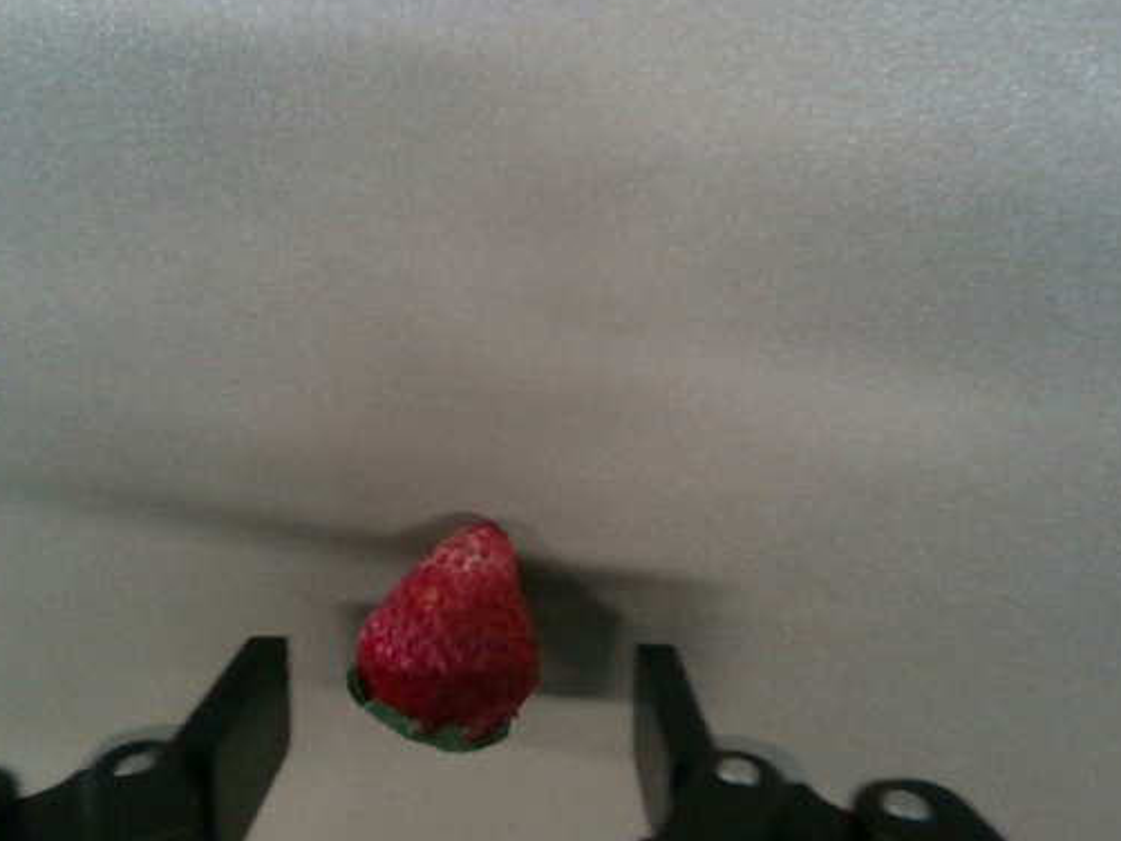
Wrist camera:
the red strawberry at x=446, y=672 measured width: 2.8 cm
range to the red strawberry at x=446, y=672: 13.9 cm
